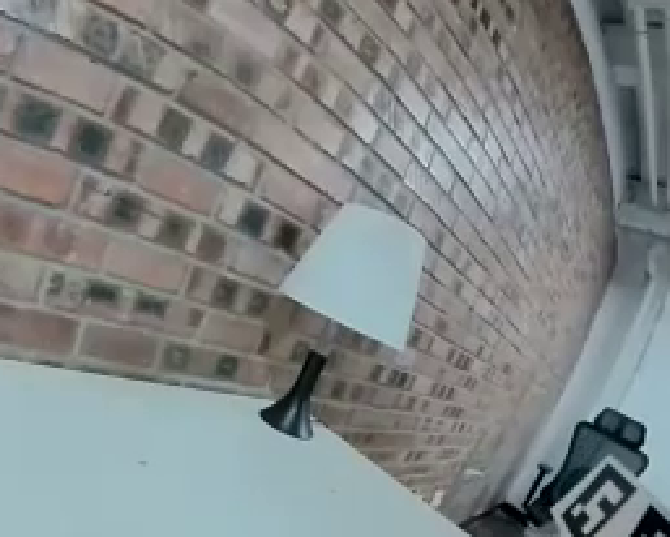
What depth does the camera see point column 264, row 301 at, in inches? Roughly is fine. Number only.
26

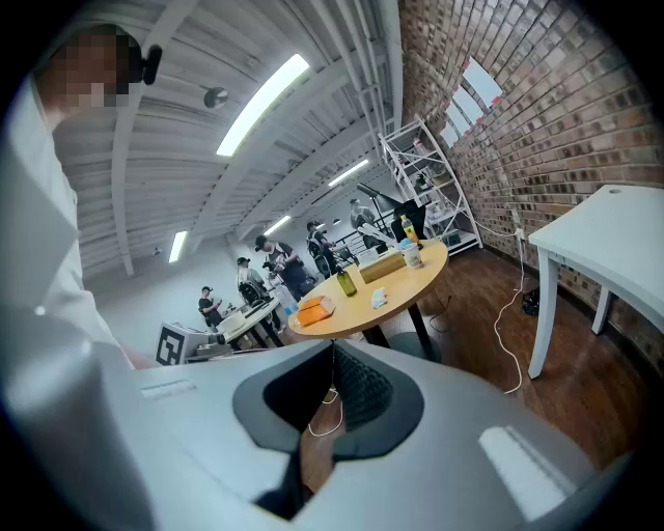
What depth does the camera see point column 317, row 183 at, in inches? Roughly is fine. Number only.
180

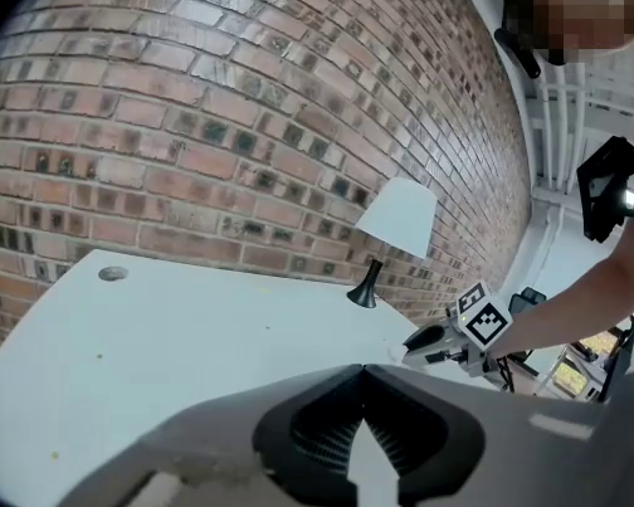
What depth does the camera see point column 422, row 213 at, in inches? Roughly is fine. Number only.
17

